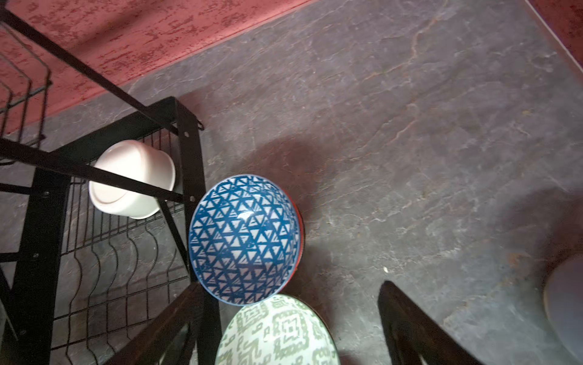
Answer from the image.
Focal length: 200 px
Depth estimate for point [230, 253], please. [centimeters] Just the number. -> 24.0
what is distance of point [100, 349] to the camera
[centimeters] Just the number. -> 28.3
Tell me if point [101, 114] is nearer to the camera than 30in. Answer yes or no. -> yes
